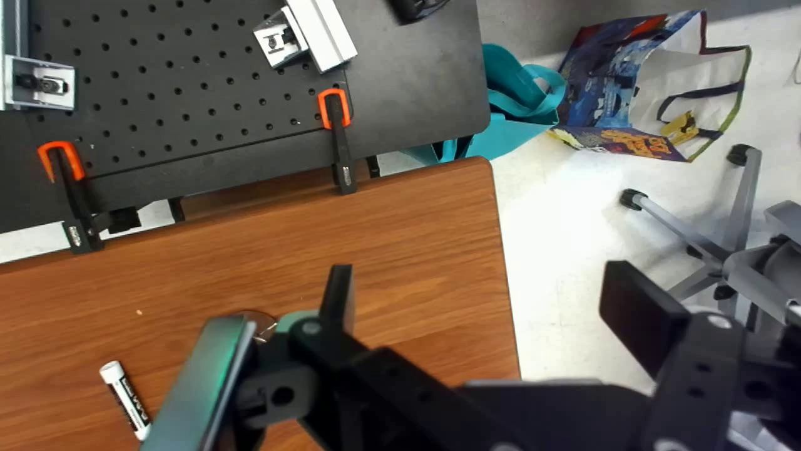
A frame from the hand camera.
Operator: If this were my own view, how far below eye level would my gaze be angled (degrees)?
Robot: Approx. 72°.
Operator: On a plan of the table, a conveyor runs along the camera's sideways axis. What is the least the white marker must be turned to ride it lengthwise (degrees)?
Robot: Approx. 73°.
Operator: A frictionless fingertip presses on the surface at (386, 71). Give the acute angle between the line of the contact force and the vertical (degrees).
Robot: Approx. 1°.
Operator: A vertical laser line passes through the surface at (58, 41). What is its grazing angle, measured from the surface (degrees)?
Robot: Approx. 89°.
